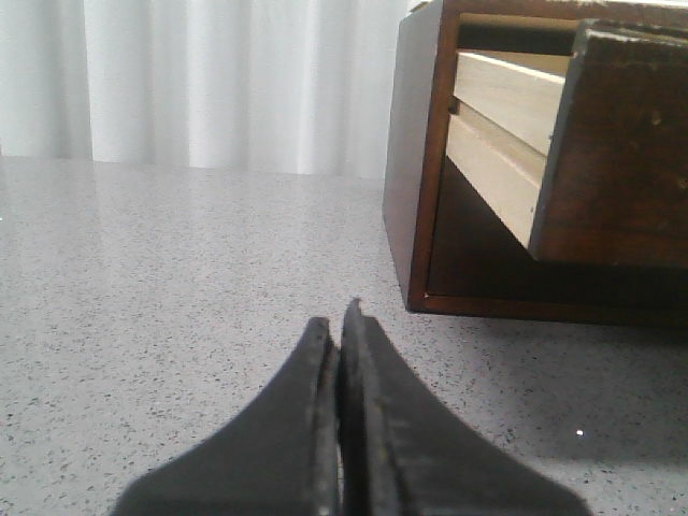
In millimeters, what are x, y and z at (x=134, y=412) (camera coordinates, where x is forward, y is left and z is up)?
(256, 101, -86)

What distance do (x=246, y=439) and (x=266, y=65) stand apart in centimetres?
72.0

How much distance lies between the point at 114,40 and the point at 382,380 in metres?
0.764

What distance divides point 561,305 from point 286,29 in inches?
20.77

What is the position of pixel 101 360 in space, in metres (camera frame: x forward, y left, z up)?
(0.296, 0.136, -0.071)

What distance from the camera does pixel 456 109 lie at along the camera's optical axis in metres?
0.331

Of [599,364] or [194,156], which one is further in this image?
[194,156]

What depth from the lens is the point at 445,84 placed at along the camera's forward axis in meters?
0.327

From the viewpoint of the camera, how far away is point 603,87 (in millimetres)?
161

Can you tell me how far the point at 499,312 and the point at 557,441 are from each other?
12.4 centimetres

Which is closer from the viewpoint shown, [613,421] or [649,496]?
[649,496]

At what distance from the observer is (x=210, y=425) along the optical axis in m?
0.249

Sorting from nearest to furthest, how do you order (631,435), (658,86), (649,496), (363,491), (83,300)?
1. (363,491)
2. (658,86)
3. (649,496)
4. (631,435)
5. (83,300)

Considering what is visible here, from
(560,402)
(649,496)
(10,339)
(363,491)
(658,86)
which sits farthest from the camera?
(10,339)

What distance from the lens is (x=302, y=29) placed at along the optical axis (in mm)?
715

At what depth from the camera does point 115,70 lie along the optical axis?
0.731 m

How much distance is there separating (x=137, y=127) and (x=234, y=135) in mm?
139

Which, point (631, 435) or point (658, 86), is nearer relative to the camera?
point (658, 86)

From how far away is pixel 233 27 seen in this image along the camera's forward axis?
71.2 centimetres

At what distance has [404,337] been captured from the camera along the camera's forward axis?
339 millimetres

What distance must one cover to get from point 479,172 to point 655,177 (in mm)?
100

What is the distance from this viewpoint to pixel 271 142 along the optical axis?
76.8 cm

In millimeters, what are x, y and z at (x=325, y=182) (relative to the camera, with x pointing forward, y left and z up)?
(754, 28, 74)
